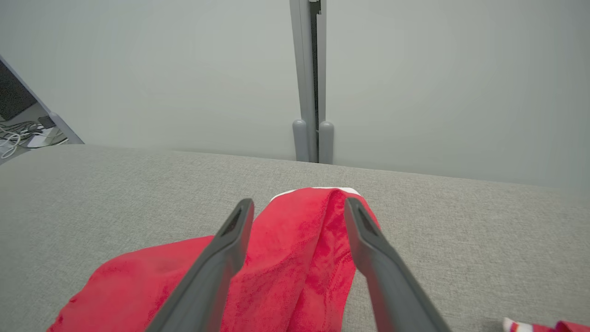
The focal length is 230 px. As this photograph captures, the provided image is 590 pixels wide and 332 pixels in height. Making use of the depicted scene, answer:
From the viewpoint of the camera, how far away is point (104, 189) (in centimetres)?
31.0

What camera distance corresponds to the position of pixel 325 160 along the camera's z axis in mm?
653

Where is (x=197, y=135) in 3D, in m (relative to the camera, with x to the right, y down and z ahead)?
(-0.316, -0.154, 0.744)

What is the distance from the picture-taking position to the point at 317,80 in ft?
1.753

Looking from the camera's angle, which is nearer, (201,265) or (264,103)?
(201,265)

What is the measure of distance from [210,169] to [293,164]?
0.384 feet

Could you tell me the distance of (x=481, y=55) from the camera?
1.322ft

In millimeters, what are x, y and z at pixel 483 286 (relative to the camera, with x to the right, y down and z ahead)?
(151, 83, 174)

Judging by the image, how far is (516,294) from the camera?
16.6 cm

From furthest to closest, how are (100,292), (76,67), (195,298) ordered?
(76,67), (100,292), (195,298)

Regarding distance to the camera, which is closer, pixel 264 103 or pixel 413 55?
pixel 413 55

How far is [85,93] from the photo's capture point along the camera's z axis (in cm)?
72.4

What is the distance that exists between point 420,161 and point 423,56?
26.8 cm

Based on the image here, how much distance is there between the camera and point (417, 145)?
0.568 m

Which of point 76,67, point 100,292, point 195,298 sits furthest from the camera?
point 76,67

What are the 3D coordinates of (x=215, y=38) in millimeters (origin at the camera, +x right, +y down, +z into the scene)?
(-175, -324, 504)

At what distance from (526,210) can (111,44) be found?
0.890 m

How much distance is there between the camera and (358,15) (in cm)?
41.1

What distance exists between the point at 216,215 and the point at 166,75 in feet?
1.785

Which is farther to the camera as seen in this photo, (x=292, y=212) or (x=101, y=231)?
(x=101, y=231)

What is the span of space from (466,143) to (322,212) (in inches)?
21.33

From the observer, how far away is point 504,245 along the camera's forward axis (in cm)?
19.7

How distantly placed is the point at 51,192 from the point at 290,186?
35.5cm
